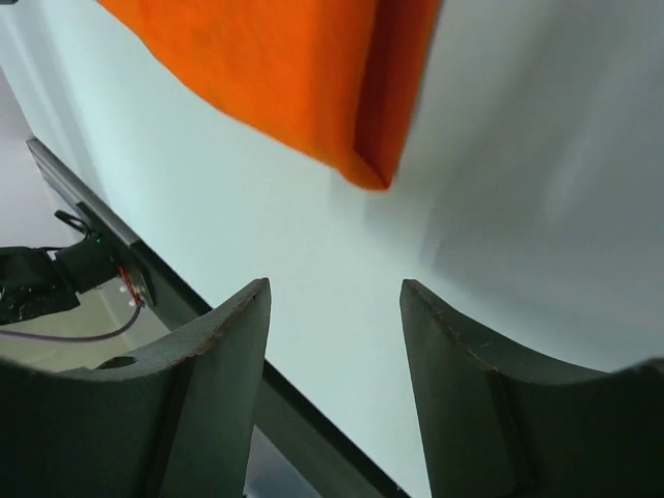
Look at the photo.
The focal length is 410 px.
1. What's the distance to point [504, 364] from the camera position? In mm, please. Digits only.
73
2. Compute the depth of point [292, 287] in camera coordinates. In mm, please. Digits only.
263
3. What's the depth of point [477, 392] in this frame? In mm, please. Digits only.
75
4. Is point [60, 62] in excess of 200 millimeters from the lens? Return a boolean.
true
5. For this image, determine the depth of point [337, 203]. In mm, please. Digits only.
192
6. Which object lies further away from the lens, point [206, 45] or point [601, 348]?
point [206, 45]
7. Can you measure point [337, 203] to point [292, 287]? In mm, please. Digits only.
91
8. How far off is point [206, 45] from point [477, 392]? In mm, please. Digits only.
179
